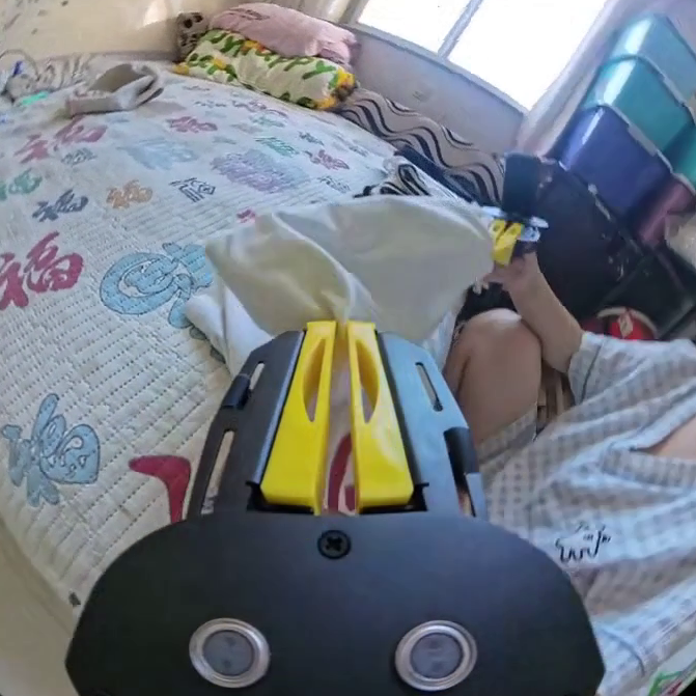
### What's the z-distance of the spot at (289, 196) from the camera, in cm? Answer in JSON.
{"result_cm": 50.1}

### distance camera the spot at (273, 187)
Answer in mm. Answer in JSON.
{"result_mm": 499}

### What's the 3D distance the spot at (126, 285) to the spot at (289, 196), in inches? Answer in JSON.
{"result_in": 14.0}

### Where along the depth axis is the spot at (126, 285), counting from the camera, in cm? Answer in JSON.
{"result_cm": 26.0}

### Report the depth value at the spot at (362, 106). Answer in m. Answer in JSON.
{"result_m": 1.286}

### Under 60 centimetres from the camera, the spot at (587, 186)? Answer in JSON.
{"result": false}

